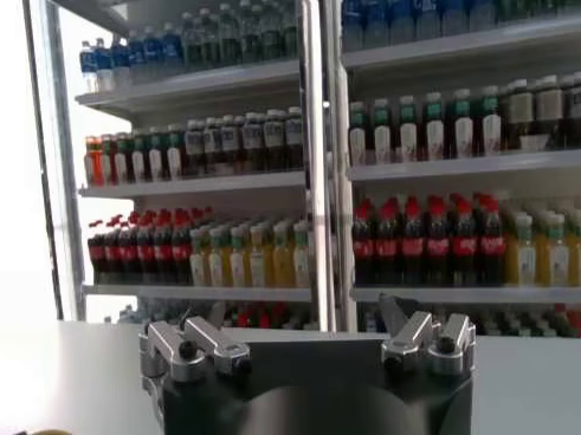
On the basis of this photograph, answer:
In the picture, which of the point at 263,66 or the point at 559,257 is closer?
the point at 559,257

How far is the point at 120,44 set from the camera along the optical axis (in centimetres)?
142.2

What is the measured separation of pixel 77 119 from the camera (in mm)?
2179

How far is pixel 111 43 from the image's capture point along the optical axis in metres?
1.424

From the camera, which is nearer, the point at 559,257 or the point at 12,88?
the point at 559,257

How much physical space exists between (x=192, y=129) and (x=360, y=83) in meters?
0.587

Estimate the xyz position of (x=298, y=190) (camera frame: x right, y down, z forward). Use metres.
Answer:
(0.032, -0.104, 1.542)

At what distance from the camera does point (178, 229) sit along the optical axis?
1.337 metres

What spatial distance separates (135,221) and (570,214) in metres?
1.402

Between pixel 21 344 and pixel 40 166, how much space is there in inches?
33.55

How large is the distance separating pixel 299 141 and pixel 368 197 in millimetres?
372

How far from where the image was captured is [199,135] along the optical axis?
131.9 cm

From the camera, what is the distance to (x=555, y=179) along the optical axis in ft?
4.292

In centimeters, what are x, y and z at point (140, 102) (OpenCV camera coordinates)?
(-57.5, -44.1, 150.6)

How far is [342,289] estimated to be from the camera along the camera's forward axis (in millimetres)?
1142

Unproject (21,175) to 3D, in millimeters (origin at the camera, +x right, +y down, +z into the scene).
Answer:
(-1606, -251, 2348)

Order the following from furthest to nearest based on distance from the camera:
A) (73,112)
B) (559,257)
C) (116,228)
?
1. (73,112)
2. (116,228)
3. (559,257)

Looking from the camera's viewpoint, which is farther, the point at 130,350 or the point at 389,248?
the point at 389,248

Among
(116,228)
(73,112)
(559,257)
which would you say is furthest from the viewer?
(73,112)

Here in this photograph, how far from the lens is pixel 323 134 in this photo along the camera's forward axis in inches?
41.33

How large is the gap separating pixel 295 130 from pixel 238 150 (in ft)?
0.661

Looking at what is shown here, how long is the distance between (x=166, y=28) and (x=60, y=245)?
60.44 inches

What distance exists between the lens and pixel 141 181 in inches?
55.07
